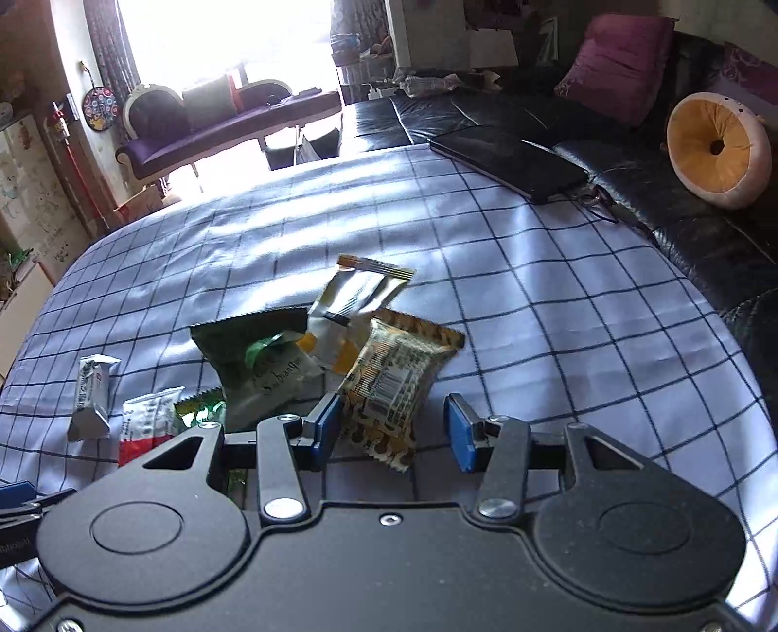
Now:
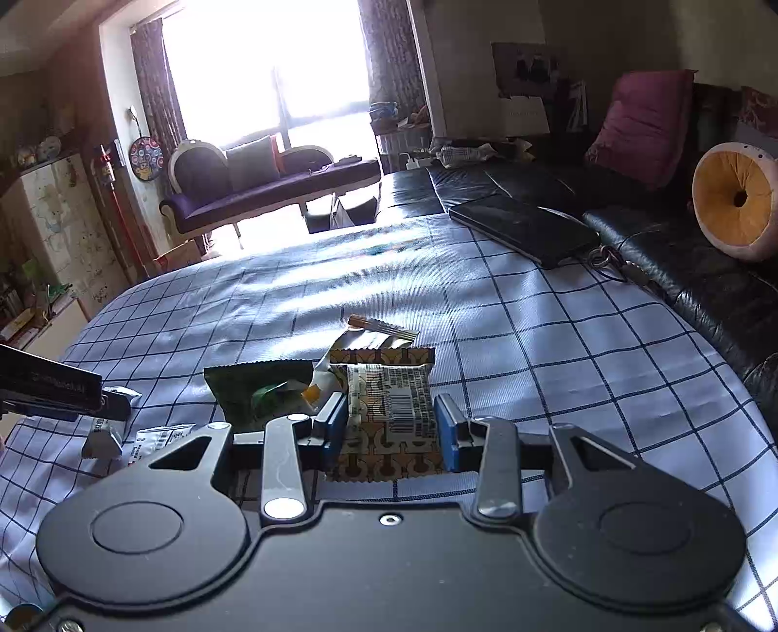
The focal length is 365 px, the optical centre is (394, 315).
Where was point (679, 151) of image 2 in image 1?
[653, 93]
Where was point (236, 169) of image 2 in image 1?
[193, 109]
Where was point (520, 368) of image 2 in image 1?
[520, 306]
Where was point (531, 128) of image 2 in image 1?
[499, 60]
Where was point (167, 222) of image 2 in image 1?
[123, 169]
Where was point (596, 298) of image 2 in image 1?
[589, 237]
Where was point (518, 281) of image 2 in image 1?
[508, 216]
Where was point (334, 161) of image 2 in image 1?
[293, 93]
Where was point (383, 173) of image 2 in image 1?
[344, 103]
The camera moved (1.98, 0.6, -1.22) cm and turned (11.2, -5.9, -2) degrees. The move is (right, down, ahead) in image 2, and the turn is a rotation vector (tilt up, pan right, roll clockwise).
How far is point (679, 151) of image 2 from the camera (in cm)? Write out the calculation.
Same point in image 1: (653, 93)
Lens distortion: too large to triangulate
Estimated depth ≈ 105.4 cm
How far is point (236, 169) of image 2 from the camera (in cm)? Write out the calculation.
Same point in image 1: (193, 109)
Lens distortion: too large to triangulate
Estimated depth ≈ 253.0 cm
